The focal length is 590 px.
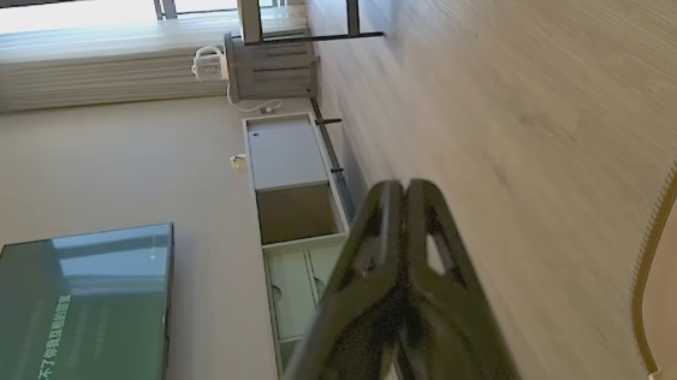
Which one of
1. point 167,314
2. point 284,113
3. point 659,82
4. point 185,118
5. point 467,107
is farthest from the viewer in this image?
point 185,118

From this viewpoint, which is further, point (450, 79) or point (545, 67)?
point (450, 79)

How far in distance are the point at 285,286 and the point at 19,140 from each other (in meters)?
2.40

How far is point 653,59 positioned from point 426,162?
3.419 feet

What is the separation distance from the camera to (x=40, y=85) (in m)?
3.79

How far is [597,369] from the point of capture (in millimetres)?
930

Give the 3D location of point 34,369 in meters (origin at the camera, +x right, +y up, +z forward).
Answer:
(-1.104, -0.645, 2.409)

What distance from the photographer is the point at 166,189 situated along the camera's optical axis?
3.21 meters

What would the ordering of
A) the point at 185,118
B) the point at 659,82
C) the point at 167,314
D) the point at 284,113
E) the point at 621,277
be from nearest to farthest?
the point at 659,82 < the point at 621,277 < the point at 167,314 < the point at 284,113 < the point at 185,118

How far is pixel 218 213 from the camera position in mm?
3019

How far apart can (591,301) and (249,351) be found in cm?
170.7

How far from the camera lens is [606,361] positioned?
90.3 centimetres

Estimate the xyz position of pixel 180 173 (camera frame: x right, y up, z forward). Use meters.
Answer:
(-0.830, 0.097, 3.299)

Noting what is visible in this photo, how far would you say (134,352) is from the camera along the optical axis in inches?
94.59

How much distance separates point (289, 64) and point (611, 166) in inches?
108.10

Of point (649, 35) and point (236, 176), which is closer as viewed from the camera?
point (649, 35)

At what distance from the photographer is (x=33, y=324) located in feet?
8.46

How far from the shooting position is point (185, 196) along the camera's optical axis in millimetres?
3149

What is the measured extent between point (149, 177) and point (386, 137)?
64.73 inches

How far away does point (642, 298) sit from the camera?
1.746ft

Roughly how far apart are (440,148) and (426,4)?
0.38 m

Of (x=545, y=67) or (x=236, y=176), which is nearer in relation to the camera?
(x=545, y=67)

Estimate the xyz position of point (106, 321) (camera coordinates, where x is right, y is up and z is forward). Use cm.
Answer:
(-89.8, -50.1, 253.0)
